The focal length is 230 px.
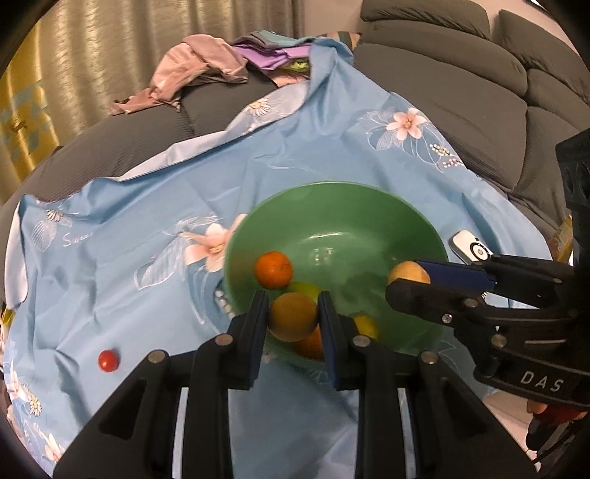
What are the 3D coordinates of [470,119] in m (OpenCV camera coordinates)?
(0.504, -0.352, 0.432)

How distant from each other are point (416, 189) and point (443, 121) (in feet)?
1.00

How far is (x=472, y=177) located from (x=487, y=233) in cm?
19.2

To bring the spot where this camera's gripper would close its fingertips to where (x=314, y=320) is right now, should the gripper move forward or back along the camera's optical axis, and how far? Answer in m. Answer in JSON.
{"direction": "back", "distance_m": 0.023}

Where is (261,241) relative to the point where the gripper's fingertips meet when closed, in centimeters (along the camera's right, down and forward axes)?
(-3.7, -3.4, 11.6)

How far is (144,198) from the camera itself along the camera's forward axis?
0.41 metres

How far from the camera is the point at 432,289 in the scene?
0.304 ft

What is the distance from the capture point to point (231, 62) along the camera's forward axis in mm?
414

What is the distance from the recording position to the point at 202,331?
222mm

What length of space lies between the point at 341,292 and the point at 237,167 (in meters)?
0.33

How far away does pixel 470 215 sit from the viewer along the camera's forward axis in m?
0.32

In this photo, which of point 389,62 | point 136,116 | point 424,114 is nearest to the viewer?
point 136,116

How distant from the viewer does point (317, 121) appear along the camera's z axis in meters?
0.56

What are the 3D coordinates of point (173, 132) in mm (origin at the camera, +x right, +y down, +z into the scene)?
(-297, -263, 443)

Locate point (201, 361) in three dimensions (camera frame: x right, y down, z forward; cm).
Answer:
(-3.1, 4.0, 6.3)

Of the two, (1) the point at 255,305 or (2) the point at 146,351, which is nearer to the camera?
(1) the point at 255,305

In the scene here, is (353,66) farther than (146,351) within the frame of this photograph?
Yes

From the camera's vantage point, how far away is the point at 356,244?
0.28 m

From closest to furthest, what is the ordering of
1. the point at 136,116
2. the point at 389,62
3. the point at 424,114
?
1. the point at 136,116
2. the point at 424,114
3. the point at 389,62

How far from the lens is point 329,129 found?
563 mm

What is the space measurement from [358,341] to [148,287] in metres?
0.27

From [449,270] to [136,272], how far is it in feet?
1.08

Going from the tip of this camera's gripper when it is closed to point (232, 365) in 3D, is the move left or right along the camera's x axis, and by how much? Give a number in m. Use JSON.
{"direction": "left", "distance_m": 0.021}

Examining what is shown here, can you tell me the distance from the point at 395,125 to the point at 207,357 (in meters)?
0.64

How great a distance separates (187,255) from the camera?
258 mm

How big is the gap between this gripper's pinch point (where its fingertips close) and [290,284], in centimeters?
11.6

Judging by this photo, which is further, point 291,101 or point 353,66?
point 353,66
